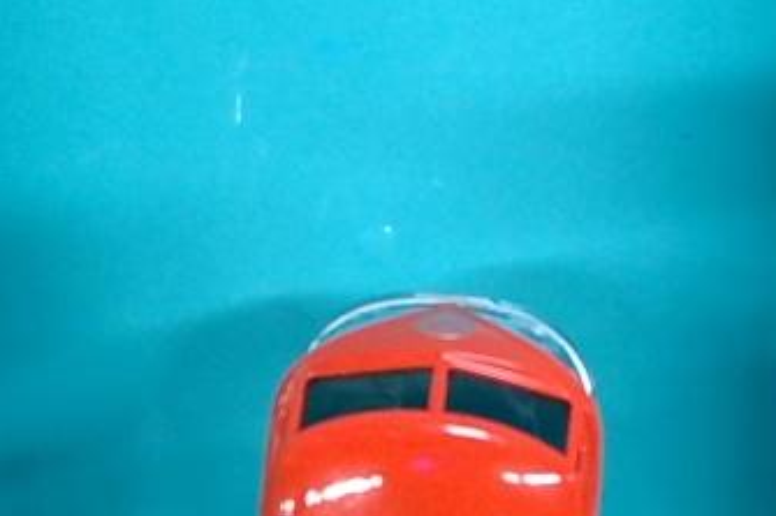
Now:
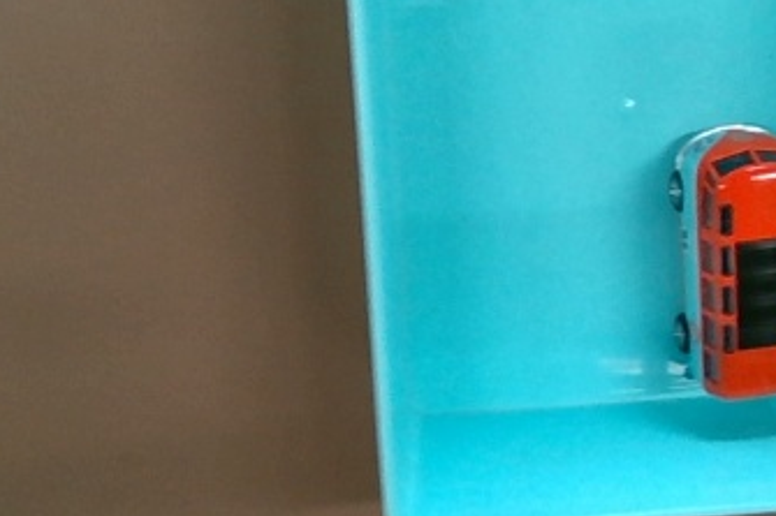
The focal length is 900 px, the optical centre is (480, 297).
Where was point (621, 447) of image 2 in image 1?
out of view
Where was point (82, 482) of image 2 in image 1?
out of view
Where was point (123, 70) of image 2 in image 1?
out of view
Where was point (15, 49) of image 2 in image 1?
out of view
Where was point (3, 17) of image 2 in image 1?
out of view
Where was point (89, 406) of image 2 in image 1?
out of view
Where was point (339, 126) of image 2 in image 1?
out of view
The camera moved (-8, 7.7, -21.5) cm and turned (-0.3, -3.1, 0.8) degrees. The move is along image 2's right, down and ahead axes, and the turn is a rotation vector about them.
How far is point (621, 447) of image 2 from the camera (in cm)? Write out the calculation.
Same point in image 1: out of view, so can't triangulate
Estimated depth ~ 42.1 cm
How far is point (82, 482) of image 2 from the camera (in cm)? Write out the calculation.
Same point in image 1: out of view, so can't triangulate
Estimated depth ~ 44.9 cm
